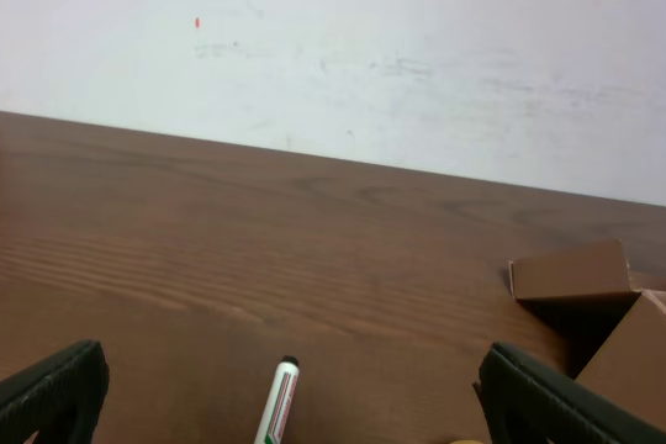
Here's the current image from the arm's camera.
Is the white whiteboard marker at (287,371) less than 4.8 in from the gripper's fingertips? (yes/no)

No

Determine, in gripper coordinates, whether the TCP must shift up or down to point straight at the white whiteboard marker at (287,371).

Down

